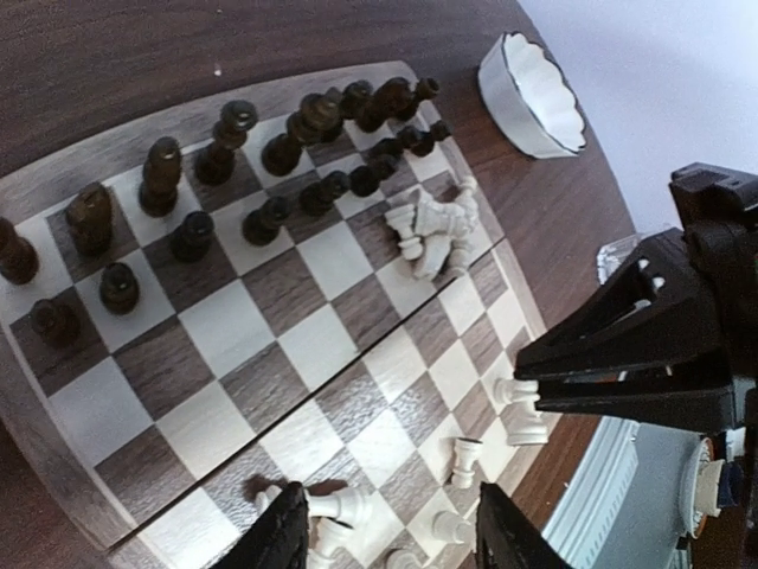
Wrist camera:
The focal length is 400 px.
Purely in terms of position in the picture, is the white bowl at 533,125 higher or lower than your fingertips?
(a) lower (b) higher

b

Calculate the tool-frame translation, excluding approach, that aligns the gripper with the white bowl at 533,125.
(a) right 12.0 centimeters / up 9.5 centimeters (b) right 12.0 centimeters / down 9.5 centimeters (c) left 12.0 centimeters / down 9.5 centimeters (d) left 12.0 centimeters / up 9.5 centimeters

a

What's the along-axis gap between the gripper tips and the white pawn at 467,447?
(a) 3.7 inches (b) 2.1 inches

a

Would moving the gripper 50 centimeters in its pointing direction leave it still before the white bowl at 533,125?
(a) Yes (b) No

b

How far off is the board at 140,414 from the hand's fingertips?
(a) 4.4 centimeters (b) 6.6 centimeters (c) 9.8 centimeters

c

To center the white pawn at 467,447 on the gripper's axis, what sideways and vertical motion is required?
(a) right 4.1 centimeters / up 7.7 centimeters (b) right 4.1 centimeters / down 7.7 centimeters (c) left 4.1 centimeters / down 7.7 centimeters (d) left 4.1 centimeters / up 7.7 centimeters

b

